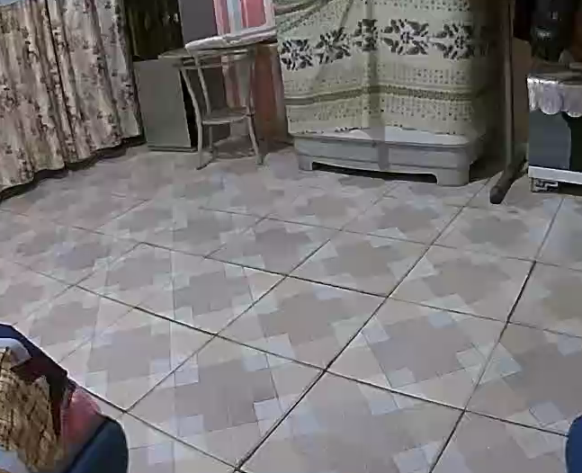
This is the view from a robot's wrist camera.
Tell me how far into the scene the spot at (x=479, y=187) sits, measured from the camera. 1.90 m
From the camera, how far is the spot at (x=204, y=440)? 0.98 m
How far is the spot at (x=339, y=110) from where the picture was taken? 2.05 m
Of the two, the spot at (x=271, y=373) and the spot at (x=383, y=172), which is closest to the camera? The spot at (x=271, y=373)
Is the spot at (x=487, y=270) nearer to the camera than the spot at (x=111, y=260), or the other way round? The spot at (x=487, y=270)
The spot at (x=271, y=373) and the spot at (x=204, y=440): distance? 0.22 m
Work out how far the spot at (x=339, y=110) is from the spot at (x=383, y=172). 0.31 m
